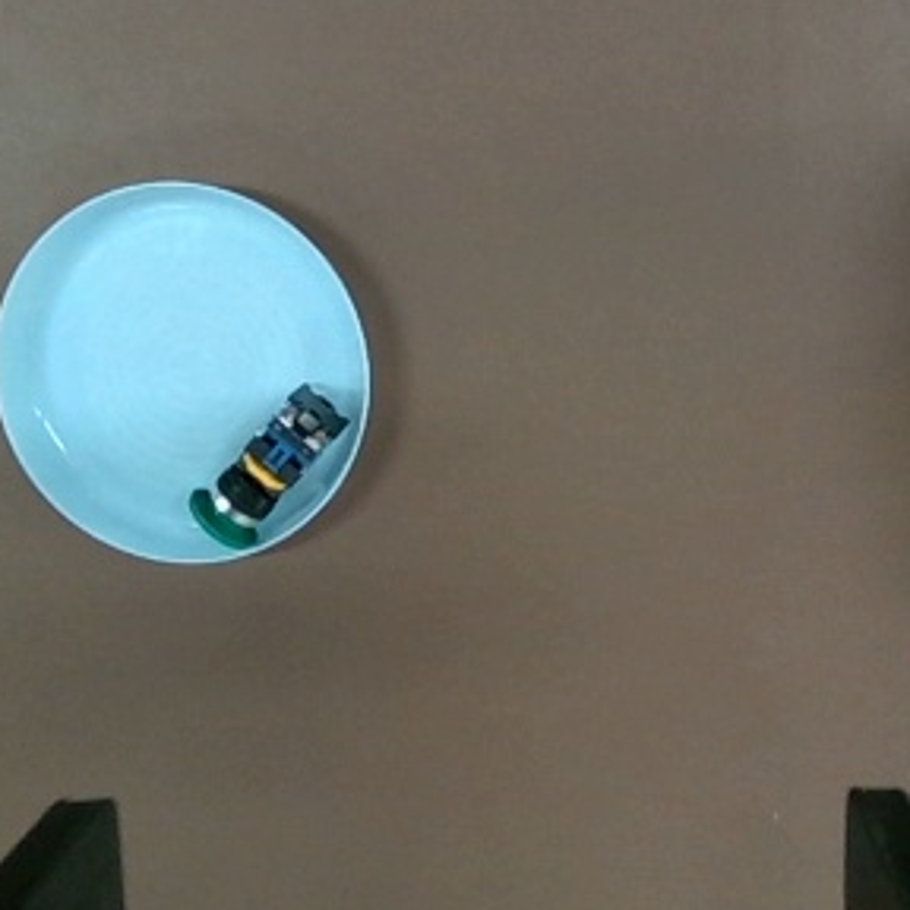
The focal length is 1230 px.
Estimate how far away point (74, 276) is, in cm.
59.7
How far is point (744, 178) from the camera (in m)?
0.57
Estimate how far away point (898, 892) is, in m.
0.12
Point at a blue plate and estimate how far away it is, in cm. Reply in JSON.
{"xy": [162, 320], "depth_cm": 59.7}
